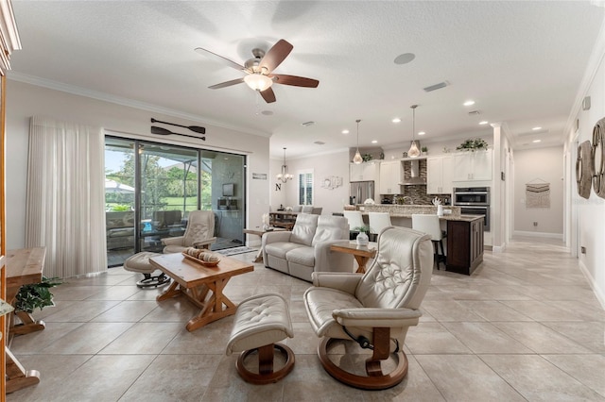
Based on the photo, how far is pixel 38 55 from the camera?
2.99m

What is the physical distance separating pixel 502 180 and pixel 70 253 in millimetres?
8722

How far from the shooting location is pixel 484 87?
3824 mm

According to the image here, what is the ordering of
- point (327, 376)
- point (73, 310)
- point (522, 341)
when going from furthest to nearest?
1. point (73, 310)
2. point (522, 341)
3. point (327, 376)

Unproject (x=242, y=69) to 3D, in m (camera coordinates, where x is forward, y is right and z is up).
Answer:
(2.69, -0.65, 1.43)

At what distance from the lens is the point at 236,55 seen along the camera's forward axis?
9.86ft

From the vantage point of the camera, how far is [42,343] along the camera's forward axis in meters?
2.12

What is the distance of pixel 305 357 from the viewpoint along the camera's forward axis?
6.39 ft

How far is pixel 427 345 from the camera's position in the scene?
2111 millimetres

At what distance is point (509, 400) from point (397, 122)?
521 cm

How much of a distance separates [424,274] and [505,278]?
3.21m

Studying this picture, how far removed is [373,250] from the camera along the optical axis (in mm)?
3154

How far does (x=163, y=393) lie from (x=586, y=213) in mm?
5802

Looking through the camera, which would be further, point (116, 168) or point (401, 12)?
point (116, 168)

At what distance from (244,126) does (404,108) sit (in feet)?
11.8

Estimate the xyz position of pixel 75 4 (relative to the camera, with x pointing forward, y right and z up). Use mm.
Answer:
(2219, -2034, 1763)

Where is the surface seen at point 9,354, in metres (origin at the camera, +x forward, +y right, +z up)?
(1.64, -1.93, -1.01)

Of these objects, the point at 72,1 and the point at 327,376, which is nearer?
the point at 327,376

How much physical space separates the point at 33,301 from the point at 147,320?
0.96 m

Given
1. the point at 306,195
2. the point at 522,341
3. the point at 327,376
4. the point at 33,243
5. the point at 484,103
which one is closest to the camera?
the point at 327,376

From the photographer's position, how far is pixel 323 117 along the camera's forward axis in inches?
212

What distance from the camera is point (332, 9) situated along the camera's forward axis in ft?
7.43

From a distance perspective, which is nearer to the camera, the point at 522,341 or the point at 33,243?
the point at 522,341
